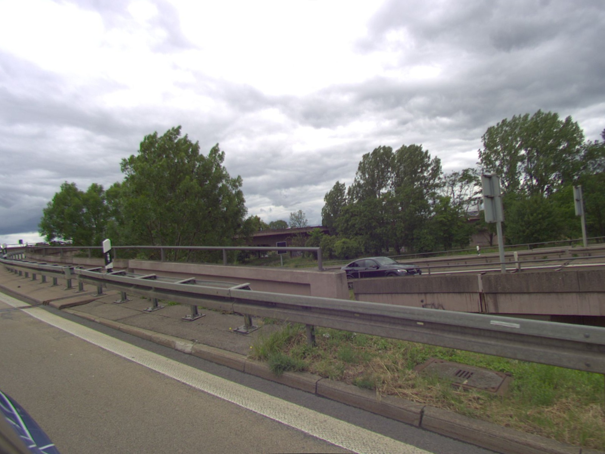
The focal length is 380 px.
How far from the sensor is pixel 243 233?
1768cm

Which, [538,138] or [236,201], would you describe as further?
[538,138]

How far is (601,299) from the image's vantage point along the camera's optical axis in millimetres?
9592

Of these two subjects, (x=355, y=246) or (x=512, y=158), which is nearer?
(x=512, y=158)

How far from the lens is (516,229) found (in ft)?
162

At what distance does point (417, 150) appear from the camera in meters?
77.1

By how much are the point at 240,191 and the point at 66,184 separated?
19.2 m

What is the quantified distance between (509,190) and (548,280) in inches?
2295

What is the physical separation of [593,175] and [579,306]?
183ft

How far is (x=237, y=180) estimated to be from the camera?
53.1ft

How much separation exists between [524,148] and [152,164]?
200 feet

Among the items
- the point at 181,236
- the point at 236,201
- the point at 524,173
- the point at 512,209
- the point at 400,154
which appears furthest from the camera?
the point at 400,154

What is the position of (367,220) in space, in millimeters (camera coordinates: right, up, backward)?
(10706, 1133, -61607)

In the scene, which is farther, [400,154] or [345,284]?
[400,154]

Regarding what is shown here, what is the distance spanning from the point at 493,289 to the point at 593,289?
256 centimetres

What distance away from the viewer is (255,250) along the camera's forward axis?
6.58 meters

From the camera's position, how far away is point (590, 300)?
978 cm

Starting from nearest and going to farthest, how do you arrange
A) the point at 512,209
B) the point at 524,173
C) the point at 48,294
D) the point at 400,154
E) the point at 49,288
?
the point at 48,294, the point at 49,288, the point at 512,209, the point at 524,173, the point at 400,154

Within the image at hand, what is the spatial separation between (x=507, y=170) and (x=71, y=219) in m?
66.6

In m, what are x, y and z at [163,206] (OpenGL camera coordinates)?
(-5.24, 0.76, -14.47)

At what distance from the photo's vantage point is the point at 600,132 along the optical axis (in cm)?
5447

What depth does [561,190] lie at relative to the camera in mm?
52796

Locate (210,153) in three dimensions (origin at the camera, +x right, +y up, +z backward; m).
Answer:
(-3.85, 2.98, -15.93)
